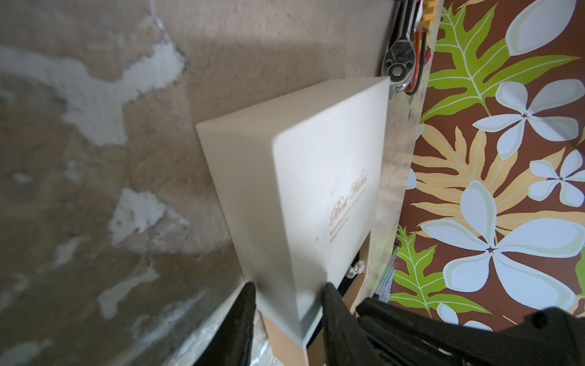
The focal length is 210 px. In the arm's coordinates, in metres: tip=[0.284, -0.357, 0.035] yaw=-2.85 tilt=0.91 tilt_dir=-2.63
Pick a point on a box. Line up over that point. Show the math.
Box: at (293, 153)
Spot straight below the gripper: (290, 295)
Error right in the image ≈ -0.017 m
Error up in the image ≈ 0.067 m
Image right, in the arm's axes = (cos(yaw), sin(yaw)) = (cos(-2.85), sin(-2.85)) = (-0.958, -0.287)
Image up, in the arm's axes = (-sin(yaw), cos(yaw)) = (0.287, -0.958)
Move = error right · image right + error up · image up = -0.017 · (-0.958, -0.287) + 0.067 · (0.287, -0.958) = (0.036, -0.059) m
Target = tip + move = (0.284, -0.357) + (0.036, -0.059) = (0.320, -0.416) m
Distance to move = √(0.036² + (-0.059)²) = 0.069 m
Lined up to begin with (within 0.02 m)? 0.069 ≥ 0.02, so no
